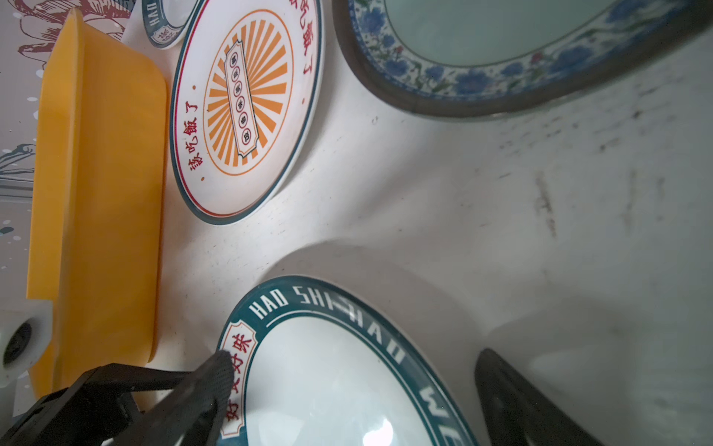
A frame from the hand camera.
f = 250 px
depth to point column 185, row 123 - 0.225m.
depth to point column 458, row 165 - 0.105m.
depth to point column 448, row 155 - 0.108m.
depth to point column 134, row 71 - 0.241m.
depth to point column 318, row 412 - 0.136m.
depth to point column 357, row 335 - 0.115m.
